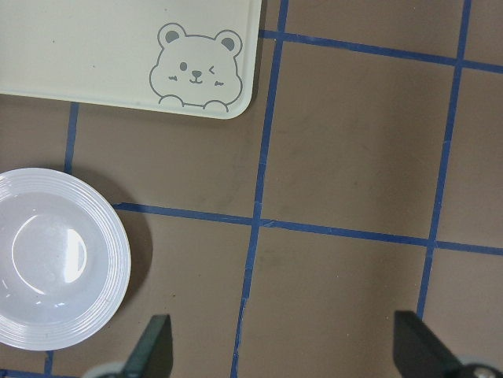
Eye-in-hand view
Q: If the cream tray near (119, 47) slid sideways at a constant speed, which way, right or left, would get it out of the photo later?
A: right
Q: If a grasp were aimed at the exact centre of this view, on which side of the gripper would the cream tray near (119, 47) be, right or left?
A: left
